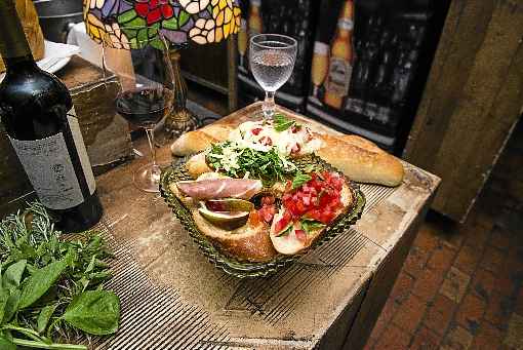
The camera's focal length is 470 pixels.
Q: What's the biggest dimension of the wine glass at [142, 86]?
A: 23.2 cm
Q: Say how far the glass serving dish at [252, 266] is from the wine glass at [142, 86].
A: 31.7 cm
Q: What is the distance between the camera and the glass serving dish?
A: 49.3 cm
